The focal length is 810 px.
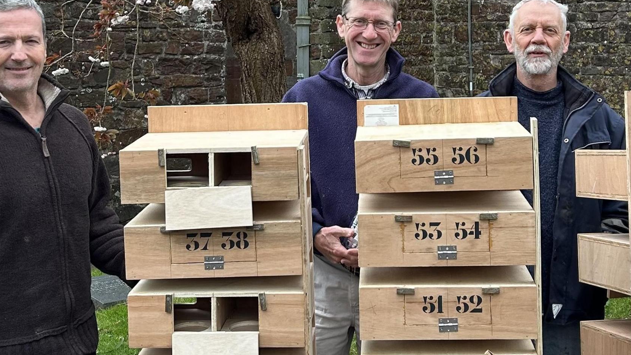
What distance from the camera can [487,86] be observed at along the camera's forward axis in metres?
10.6

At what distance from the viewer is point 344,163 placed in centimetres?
323

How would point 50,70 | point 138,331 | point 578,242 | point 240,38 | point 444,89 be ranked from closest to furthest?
1. point 138,331
2. point 578,242
3. point 240,38
4. point 50,70
5. point 444,89

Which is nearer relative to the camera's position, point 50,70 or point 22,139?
point 22,139

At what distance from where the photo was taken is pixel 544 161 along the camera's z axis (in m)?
3.15

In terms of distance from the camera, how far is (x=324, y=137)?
325 cm

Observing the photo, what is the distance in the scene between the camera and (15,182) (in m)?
2.50

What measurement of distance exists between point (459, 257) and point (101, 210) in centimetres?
133

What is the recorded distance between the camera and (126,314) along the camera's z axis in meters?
5.89

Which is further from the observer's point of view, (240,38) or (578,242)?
(240,38)

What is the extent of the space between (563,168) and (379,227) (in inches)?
37.3

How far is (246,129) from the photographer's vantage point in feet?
9.36

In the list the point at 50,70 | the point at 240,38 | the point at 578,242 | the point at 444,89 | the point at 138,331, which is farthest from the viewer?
the point at 444,89

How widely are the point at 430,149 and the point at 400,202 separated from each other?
270 mm

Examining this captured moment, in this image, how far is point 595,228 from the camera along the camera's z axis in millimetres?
3103

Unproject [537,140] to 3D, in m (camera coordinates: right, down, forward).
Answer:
(0.73, -0.12, 2.67)

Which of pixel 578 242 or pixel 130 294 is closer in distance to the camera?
pixel 130 294

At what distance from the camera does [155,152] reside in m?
2.46

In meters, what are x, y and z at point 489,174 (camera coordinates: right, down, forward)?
(0.54, -0.01, 2.49)

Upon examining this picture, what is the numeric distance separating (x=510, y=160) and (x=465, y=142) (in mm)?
149

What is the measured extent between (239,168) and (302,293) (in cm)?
68

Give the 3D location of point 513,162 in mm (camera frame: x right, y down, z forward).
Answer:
(609, -47, 2481)

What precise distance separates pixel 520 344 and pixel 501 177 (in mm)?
566
